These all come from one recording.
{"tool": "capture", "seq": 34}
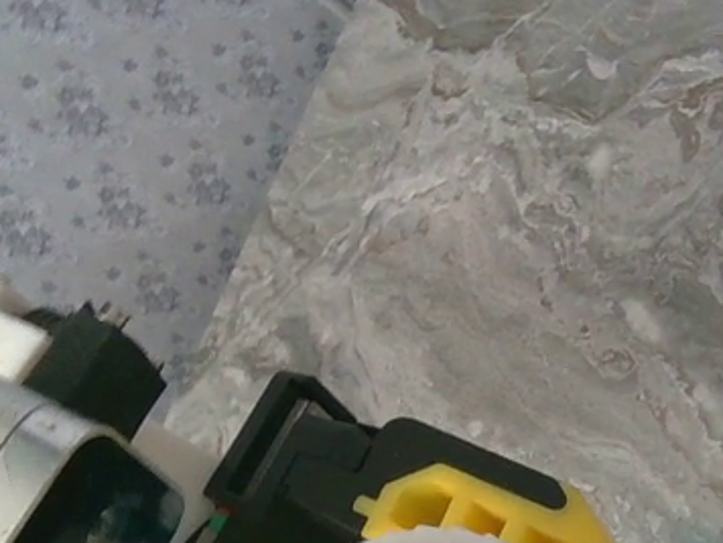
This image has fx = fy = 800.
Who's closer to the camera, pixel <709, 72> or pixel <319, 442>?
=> pixel <319, 442>
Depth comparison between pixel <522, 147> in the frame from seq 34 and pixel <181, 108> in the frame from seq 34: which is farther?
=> pixel <181, 108> in the frame from seq 34
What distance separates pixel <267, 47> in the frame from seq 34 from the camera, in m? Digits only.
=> 0.80
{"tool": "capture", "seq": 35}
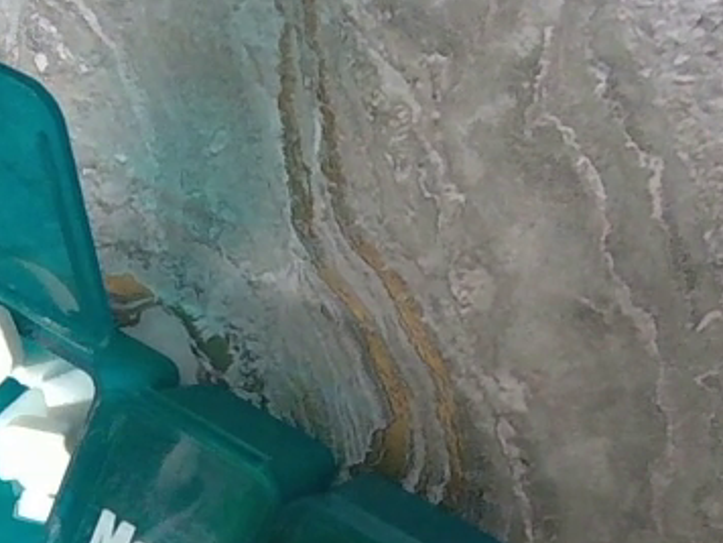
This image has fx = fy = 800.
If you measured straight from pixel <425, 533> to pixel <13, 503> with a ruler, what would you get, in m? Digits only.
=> 0.06
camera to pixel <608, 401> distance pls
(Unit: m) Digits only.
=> 0.10
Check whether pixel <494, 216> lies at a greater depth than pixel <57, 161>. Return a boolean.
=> True
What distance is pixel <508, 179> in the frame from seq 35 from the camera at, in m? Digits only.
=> 0.11
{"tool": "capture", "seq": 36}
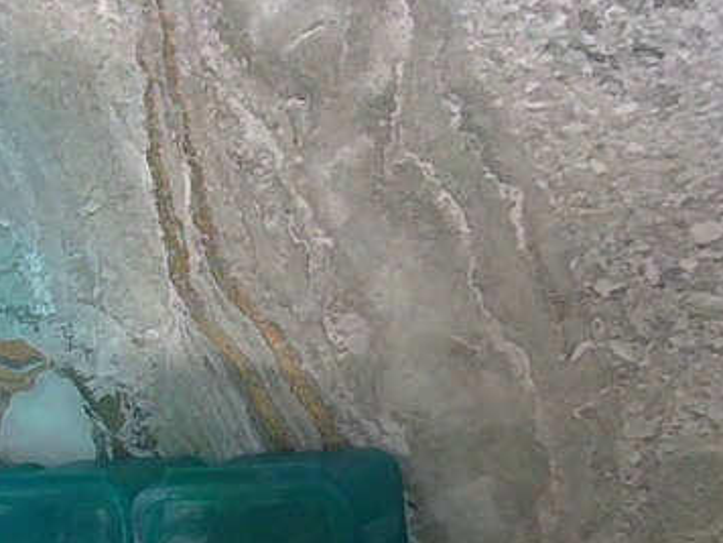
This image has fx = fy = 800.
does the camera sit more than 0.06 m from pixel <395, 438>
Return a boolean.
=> True
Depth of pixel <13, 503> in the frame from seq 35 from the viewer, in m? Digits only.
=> 0.12
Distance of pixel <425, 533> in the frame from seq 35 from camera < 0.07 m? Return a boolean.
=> False
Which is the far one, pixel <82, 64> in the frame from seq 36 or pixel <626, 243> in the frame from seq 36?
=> pixel <82, 64> in the frame from seq 36
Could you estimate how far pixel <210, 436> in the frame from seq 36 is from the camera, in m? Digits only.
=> 0.12
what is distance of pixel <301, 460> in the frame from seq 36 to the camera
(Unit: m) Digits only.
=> 0.09
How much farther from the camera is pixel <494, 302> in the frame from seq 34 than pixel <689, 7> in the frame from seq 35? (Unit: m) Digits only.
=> 0.38
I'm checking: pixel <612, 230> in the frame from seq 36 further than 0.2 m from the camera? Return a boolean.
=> False
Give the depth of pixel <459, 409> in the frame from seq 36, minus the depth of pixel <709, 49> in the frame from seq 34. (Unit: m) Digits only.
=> -0.33
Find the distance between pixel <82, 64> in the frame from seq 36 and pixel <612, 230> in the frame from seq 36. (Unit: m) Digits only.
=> 0.08
